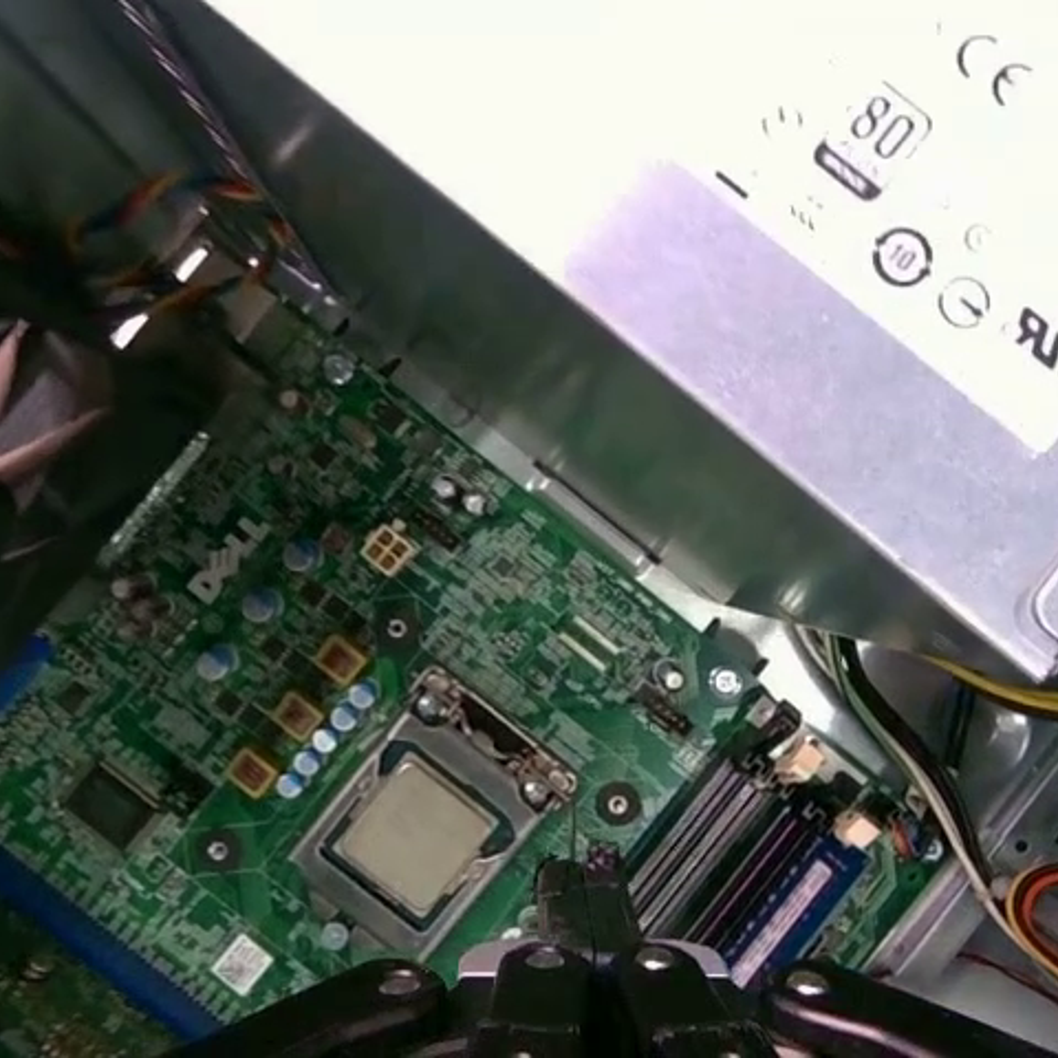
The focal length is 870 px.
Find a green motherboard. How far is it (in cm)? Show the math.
Pixel: (349, 684)
Opposite edges: (143, 962), (541, 502)
Size in the image = √((541 − 143)² + (962 − 502)²) = 608 px
Actual size ≈ 16.2 cm
Depth = focal length × actual size ÷ size in the image = 870 × 16.2 ÷ 608 = 23.2 cm
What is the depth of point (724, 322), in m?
0.094
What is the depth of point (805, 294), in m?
0.094
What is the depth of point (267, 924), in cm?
23.1
